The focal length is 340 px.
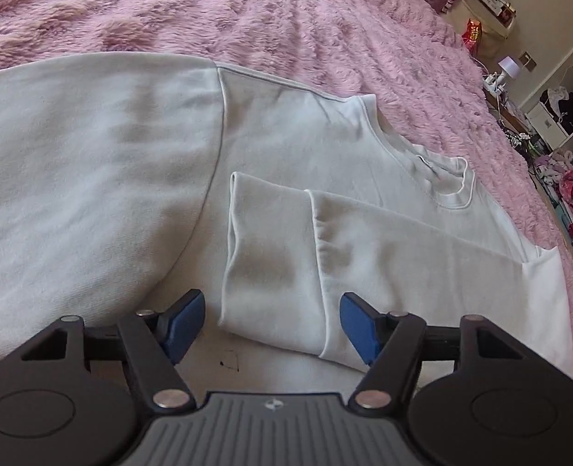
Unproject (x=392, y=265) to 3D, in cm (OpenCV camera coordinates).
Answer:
(7.3, 2.3, 23.1)

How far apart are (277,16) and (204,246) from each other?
1.362 feet

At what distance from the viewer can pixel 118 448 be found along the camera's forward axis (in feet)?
0.14

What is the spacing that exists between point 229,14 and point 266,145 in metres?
0.24

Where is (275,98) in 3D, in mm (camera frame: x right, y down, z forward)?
(-9, -115, 280)

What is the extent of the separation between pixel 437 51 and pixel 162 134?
1.24m

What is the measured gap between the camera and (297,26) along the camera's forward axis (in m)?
0.46

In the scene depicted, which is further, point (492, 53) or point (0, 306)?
point (492, 53)

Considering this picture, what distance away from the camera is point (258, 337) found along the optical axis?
0.508ft

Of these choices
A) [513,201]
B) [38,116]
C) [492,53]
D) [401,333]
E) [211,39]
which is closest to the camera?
[401,333]

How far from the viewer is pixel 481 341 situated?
8.3 centimetres

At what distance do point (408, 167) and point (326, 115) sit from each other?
0.10 metres

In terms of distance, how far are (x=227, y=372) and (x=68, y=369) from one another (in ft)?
0.29

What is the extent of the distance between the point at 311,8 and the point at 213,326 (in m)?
0.66

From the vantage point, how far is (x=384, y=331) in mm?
107

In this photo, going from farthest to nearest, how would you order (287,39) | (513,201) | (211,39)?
(513,201), (287,39), (211,39)

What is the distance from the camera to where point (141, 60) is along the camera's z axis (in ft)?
0.70

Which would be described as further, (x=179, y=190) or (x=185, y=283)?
(x=179, y=190)

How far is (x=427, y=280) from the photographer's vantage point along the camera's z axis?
0.24 meters

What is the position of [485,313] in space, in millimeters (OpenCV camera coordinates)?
(174, 72, 260)

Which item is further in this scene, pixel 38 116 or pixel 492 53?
pixel 492 53

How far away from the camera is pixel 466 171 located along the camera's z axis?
398mm

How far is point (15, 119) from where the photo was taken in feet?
0.46
